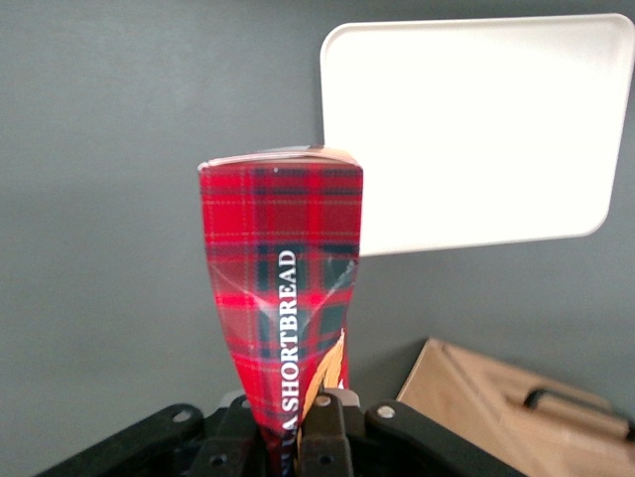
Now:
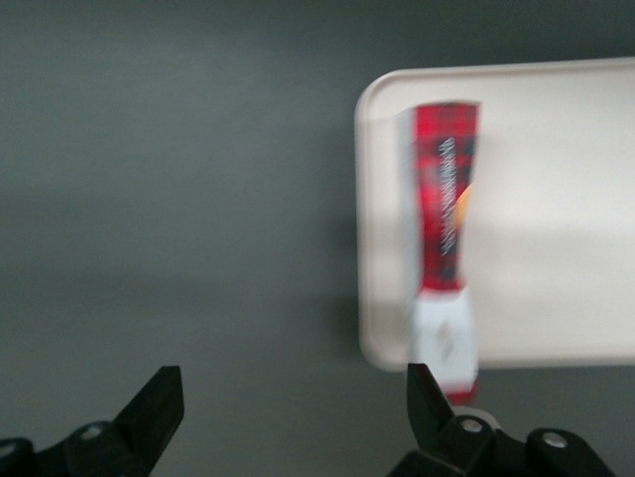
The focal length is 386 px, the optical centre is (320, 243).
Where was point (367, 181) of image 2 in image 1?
[331, 108]
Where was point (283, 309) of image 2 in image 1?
hidden
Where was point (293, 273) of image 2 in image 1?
hidden
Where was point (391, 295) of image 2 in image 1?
hidden
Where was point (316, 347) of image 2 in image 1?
hidden
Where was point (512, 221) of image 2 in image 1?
[437, 137]
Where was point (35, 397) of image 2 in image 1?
[66, 300]
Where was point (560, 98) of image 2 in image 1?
[467, 44]
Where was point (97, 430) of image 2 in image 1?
on the gripper
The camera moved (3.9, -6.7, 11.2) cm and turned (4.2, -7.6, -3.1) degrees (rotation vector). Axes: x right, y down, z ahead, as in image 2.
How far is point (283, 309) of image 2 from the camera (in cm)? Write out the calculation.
In image 1: hidden, so can't triangulate
Estimated depth: about 36.9 cm
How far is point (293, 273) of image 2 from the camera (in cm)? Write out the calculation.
In image 1: hidden, so can't triangulate
Estimated depth: about 36.1 cm
